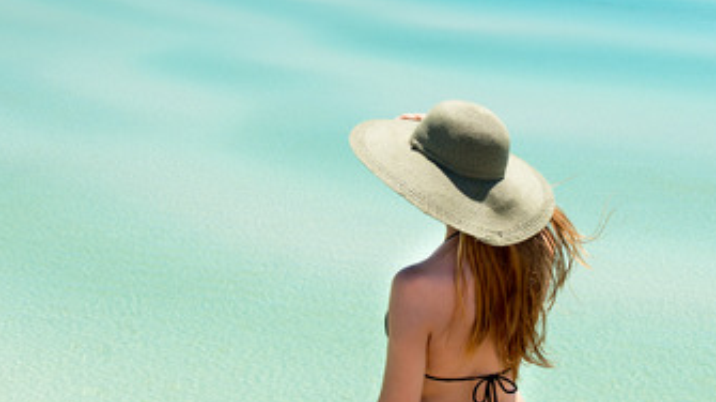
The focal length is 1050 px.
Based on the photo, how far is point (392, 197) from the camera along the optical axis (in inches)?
393

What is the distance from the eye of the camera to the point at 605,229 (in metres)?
8.62

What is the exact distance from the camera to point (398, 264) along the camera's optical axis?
28.1 ft

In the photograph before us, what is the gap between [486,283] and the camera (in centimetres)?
225

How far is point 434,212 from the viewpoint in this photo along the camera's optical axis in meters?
2.18

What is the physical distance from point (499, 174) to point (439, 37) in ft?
48.6

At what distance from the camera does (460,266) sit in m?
2.24

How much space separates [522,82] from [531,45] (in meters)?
2.40

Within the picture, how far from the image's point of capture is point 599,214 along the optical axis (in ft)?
29.7

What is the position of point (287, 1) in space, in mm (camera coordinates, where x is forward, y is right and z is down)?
(19851, -1320, -3780)

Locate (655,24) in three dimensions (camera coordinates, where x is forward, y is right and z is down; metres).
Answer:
(17.76, 5.16, -3.05)

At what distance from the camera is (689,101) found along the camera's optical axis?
1281cm

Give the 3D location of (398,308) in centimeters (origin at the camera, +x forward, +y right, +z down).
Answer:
(221, 9, 22)

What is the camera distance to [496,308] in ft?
7.49
